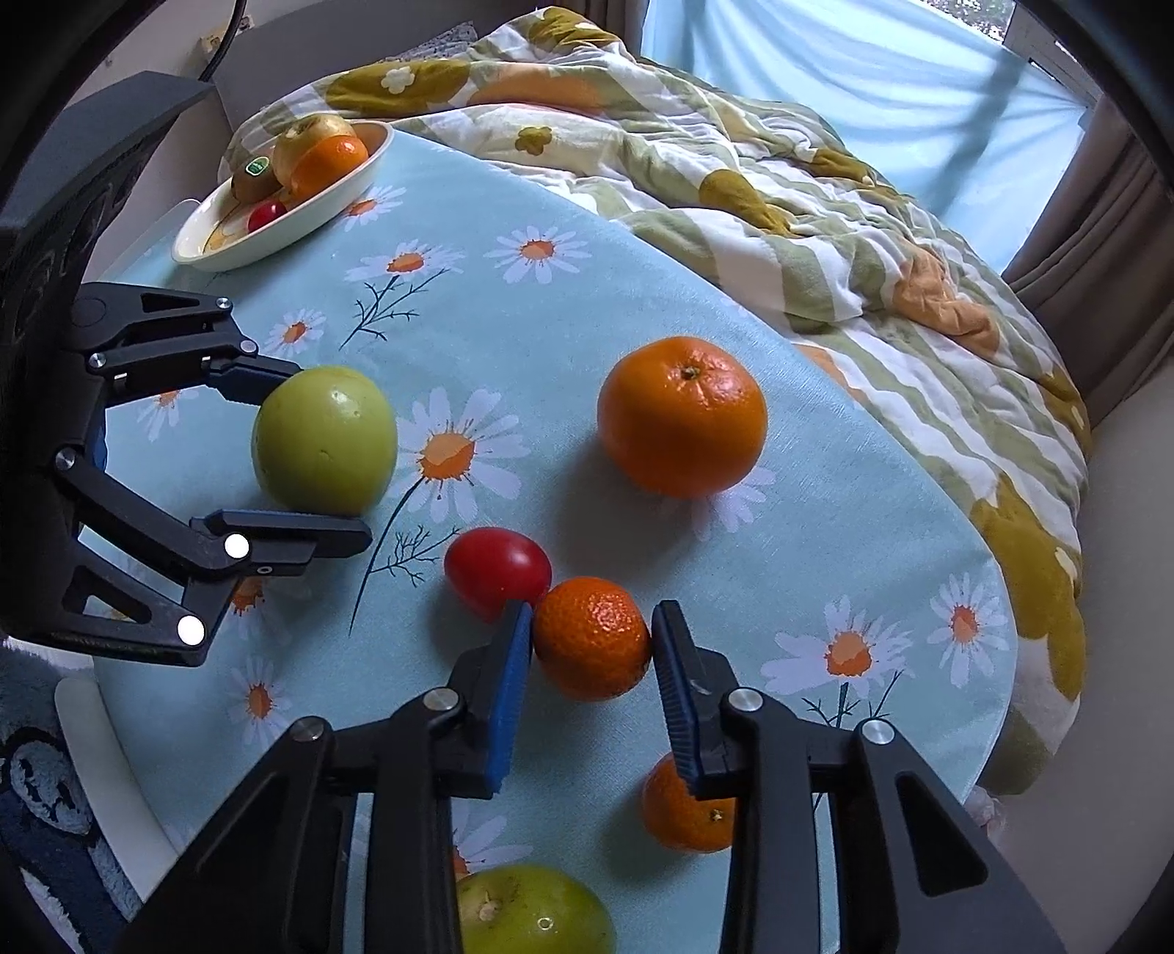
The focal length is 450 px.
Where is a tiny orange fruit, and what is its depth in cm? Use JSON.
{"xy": [593, 643], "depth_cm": 10.9}
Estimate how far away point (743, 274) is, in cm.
40.2
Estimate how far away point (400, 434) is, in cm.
17.2
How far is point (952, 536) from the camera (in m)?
0.166
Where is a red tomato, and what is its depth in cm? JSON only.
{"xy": [491, 564], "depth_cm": 13.1}
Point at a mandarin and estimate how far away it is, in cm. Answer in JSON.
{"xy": [679, 412], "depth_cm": 13.1}
